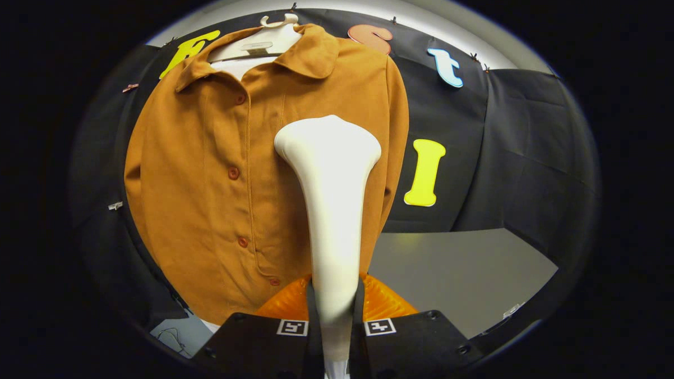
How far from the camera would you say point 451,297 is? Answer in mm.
170
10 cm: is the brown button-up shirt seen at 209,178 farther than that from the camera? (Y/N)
Y
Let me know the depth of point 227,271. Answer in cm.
20.4
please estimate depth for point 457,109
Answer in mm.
605
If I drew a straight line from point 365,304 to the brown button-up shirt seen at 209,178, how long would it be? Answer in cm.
21.4
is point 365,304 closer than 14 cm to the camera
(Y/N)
Y
